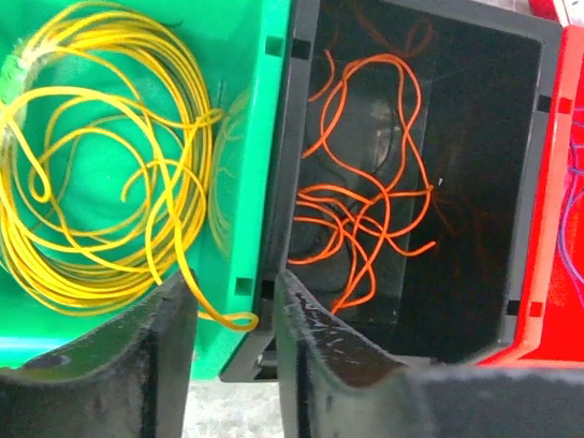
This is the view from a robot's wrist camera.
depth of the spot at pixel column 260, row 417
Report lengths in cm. 26.1 centimeters
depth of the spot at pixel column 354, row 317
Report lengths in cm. 27.0 centimeters
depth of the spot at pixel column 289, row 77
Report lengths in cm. 17.0 centimeters
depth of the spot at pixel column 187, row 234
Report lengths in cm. 22.8 centimeters
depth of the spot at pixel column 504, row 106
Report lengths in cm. 22.0 centimeters
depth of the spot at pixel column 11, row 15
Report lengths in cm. 19.0 centimeters
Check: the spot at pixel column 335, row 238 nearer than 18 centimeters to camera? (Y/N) N
